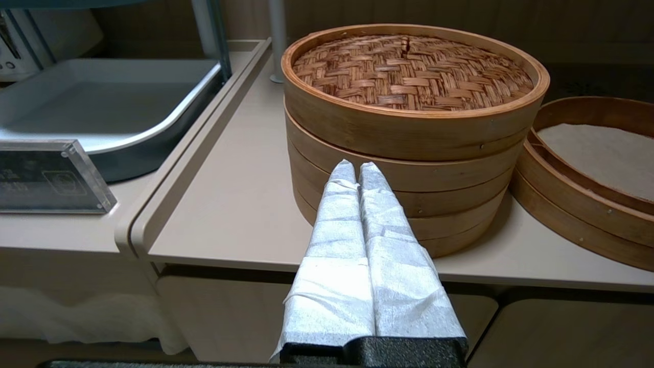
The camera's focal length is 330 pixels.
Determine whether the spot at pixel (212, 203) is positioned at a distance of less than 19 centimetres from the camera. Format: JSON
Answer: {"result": false}
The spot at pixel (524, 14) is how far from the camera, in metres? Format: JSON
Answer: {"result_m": 0.738}
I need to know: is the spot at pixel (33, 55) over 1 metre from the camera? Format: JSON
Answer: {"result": false}
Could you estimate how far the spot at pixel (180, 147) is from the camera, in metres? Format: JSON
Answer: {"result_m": 0.463}
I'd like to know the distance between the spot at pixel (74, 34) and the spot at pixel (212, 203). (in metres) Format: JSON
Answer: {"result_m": 0.634}
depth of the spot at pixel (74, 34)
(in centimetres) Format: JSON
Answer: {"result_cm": 72.7}
